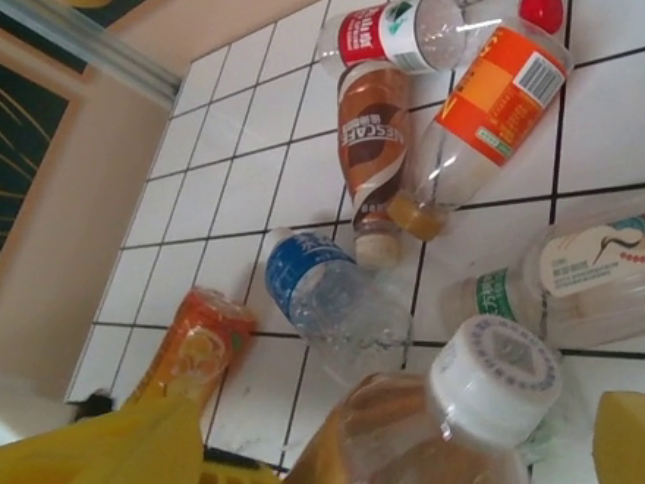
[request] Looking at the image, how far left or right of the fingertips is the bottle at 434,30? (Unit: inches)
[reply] Right: 1.4 inches.
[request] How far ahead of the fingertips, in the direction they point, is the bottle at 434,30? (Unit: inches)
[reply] About 15.5 inches.
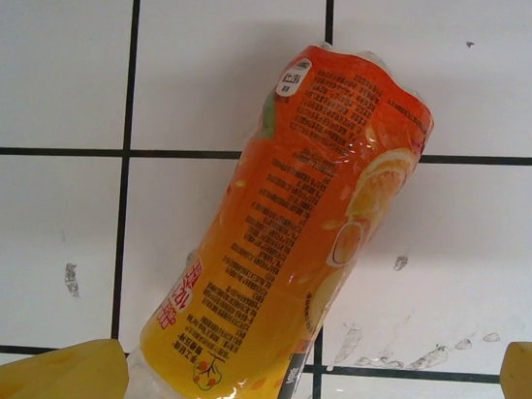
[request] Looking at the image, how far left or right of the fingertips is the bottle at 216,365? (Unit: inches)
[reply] Left: 1.2 inches.
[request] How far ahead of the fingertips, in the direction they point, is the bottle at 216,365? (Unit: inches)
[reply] About 0.8 inches.
